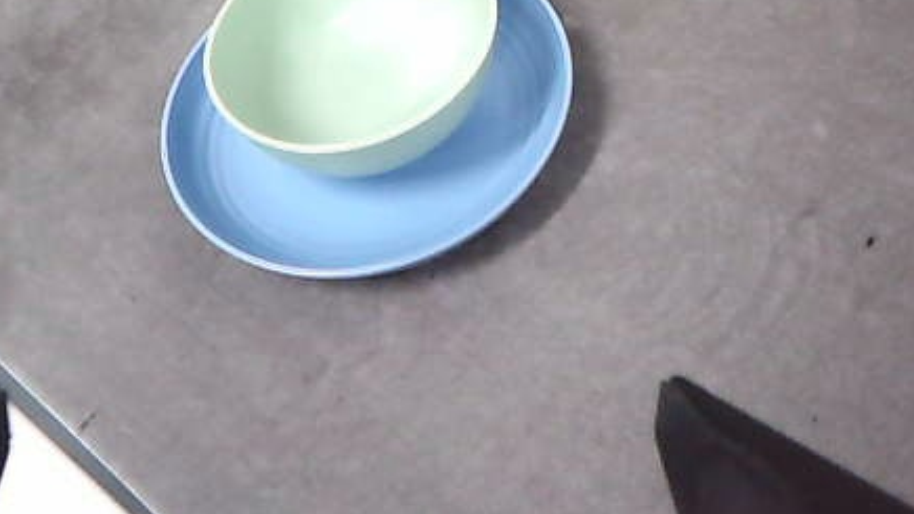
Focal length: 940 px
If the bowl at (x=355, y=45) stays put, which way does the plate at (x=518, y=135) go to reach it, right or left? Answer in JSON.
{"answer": "left"}
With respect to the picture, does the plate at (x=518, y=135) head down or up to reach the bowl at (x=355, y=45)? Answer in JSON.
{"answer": "up"}
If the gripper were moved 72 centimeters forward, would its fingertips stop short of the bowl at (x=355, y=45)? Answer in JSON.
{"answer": false}
